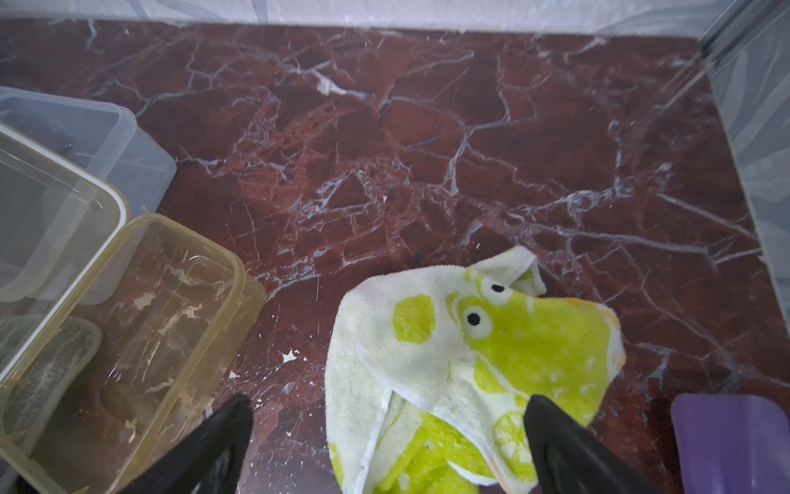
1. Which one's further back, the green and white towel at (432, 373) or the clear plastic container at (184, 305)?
The clear plastic container
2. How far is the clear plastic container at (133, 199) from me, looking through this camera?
Approx. 26.8 cm
